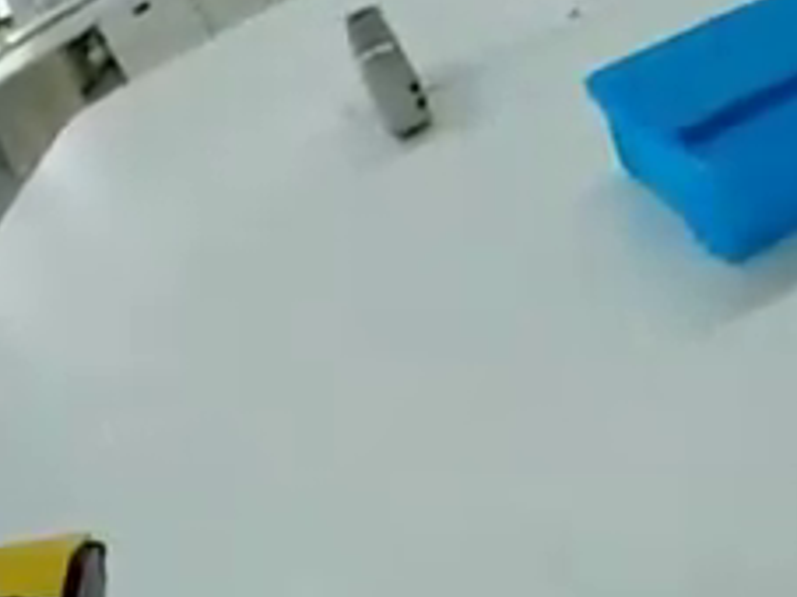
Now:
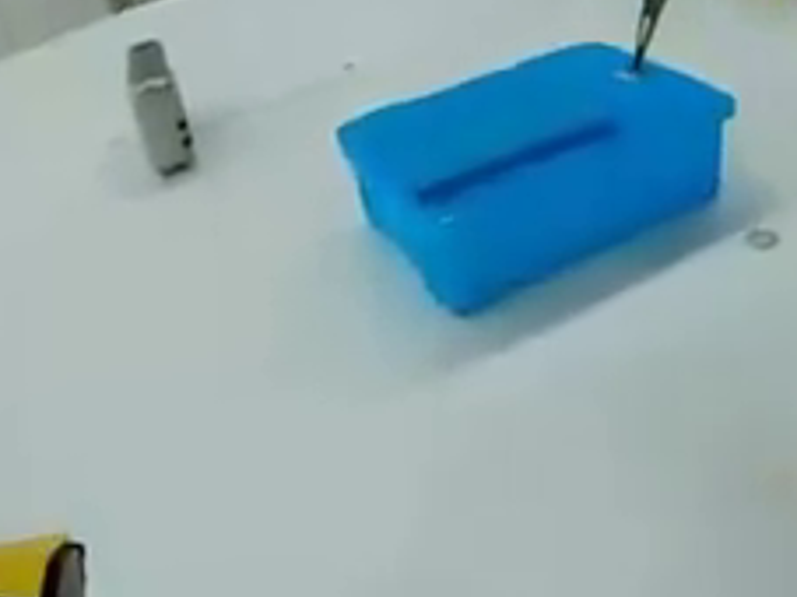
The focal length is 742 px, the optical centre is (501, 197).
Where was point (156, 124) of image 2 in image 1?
[388, 89]
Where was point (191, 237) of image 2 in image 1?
[439, 199]
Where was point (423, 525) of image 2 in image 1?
[714, 482]
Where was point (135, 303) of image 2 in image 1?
[389, 271]
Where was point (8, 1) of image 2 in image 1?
out of view
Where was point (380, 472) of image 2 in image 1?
[668, 429]
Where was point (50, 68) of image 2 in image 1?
[259, 44]
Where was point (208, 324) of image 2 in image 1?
[471, 288]
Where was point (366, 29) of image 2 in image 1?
out of view
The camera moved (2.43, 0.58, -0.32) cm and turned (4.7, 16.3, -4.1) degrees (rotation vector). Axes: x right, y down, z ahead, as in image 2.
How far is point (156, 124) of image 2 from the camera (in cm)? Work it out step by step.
In image 1: (388, 89)
Lens distortion: too large to triangulate
Estimated depth ≈ 45.4 cm
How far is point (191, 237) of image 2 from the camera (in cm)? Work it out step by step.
In image 1: (439, 199)
Lens distortion: too large to triangulate
Estimated depth ≈ 40.4 cm
